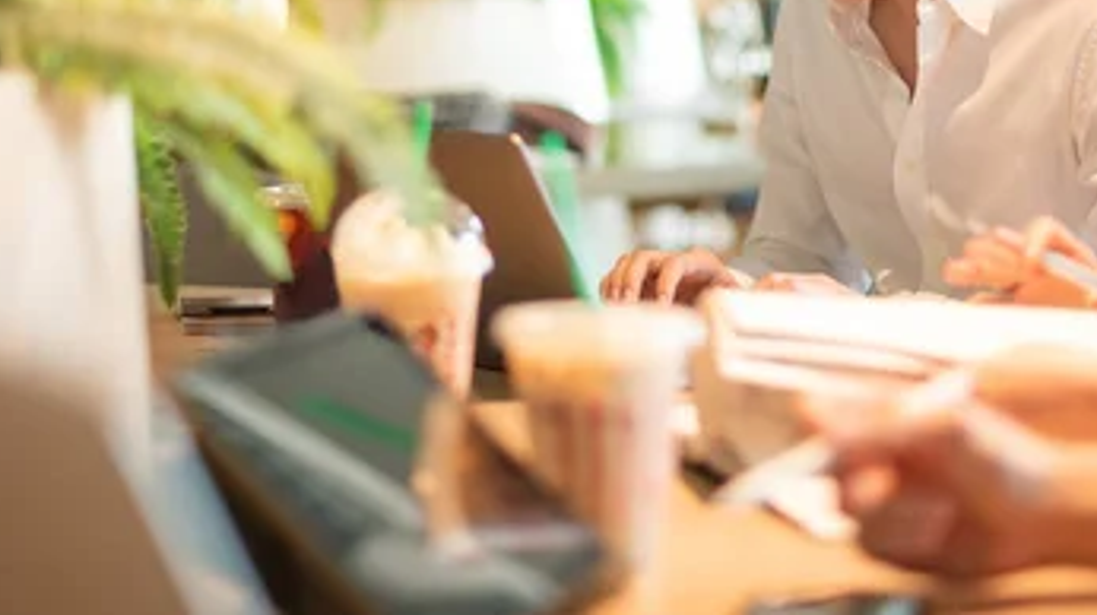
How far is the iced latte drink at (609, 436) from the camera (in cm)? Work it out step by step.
Endpoints: (636, 305), (636, 570)
True size ≈ 13.3 cm
Size in pixels = 570 - 305 = 265 px
Focal length ≈ 2210 px
Depth = focal length * true size / size in pixels = 2210 * 13.3 / 265 = 110.9 cm
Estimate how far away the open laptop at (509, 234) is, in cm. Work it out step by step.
Endpoints: (444, 129), (500, 368)
True size ≈ 23.0 cm
Size in pixels = sqrt((500 - 444)^2 + (368 - 129)^2) = 245 px
Depth = focal length * true size / size in pixels = 2210 * 23.0 / 245 = 207.5 cm
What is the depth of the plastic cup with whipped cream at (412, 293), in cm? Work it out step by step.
Endpoints: (455, 200), (456, 396)
True size ≈ 14.9 cm
Size in pixels = sqrt((456 - 455)^2 + (396 - 200)^2) = 196 px
Depth = focal length * true size / size in pixels = 2210 * 14.9 / 196 = 168.0 cm
